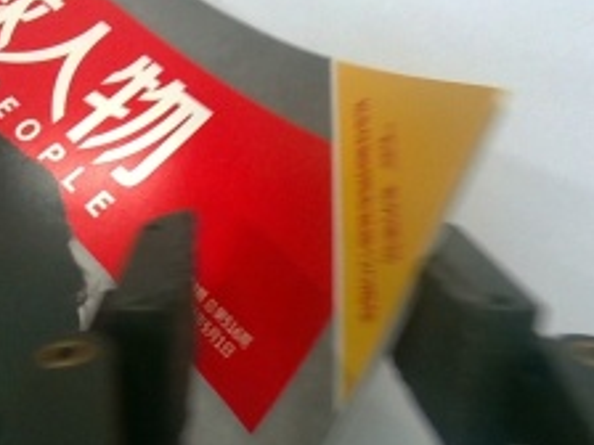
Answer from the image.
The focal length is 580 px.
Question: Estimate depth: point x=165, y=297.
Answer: about 7.3 centimeters

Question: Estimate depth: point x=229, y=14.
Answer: about 19.3 centimeters

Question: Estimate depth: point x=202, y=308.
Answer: about 10.7 centimeters

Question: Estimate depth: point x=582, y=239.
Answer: about 15.8 centimeters

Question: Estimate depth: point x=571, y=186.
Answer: about 16.5 centimeters

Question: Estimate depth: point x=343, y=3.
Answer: about 19.5 centimeters

